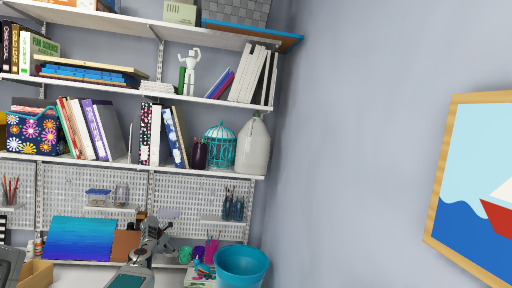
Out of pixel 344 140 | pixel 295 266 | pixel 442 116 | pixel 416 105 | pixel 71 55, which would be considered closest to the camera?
pixel 442 116

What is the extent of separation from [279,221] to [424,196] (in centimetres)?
97.5

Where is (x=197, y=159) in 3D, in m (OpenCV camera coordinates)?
(-0.301, 0.080, 1.336)

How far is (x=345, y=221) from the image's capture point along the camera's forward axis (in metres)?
0.676

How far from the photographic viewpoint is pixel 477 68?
0.362 m

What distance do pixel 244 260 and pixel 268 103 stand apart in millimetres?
900

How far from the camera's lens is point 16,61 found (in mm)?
1178

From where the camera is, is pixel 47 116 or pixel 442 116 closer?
pixel 442 116

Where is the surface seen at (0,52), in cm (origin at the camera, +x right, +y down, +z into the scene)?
(-116.9, -41.9, 118.7)

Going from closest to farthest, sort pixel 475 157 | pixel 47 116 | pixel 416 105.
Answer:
pixel 475 157
pixel 416 105
pixel 47 116

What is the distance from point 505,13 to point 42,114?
159.3 centimetres

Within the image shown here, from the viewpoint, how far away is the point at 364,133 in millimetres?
630

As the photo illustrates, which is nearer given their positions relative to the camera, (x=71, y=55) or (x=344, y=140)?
(x=344, y=140)

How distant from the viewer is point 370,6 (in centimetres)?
66.4

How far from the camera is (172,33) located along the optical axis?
1342 mm

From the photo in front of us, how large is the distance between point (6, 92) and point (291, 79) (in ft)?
5.243

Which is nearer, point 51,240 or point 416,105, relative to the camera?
point 416,105

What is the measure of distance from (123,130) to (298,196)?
1128 millimetres

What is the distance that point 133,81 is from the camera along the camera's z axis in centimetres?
141.4

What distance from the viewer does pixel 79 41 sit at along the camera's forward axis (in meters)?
1.472

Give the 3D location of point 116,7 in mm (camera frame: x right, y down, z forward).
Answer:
(-736, -720, 1369)

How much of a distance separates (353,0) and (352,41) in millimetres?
131

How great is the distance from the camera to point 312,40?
3.641ft
